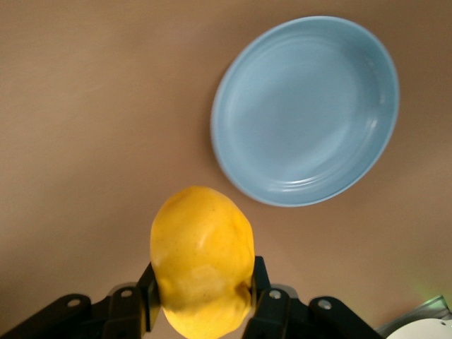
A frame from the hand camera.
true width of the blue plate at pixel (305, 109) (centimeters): 19.8
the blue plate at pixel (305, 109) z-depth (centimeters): 29.5
